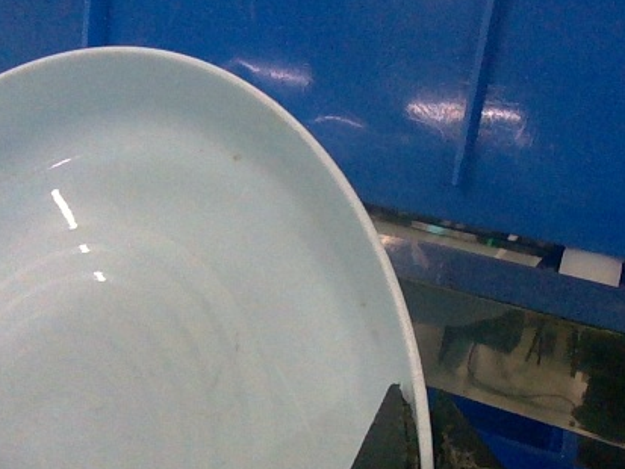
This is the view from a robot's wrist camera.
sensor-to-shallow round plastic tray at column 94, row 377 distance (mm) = 133
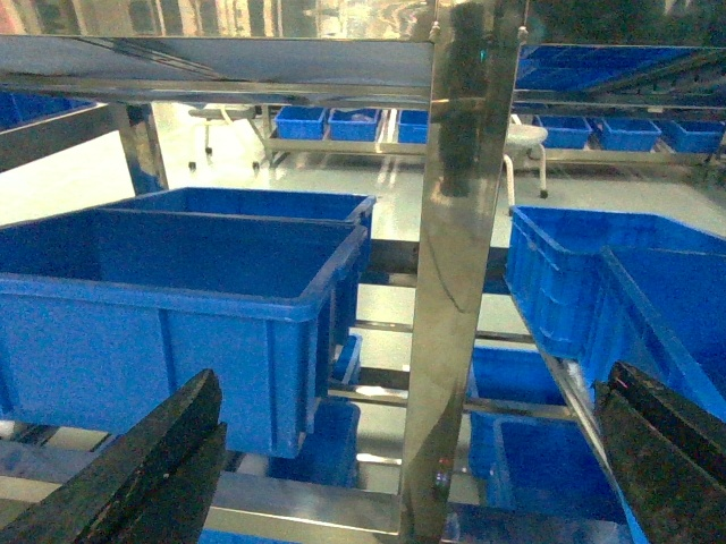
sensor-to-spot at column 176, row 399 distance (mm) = 86
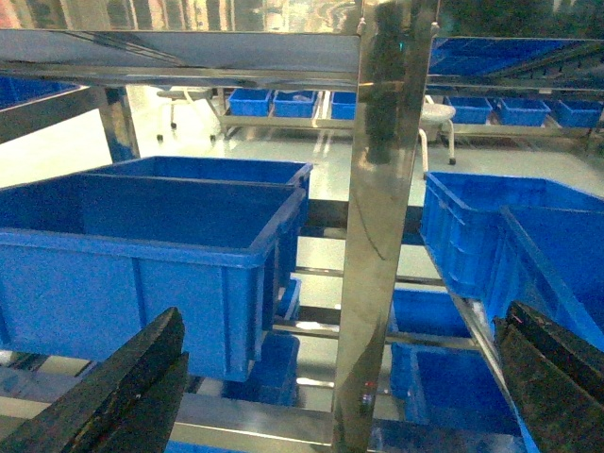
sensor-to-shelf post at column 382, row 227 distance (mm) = 258
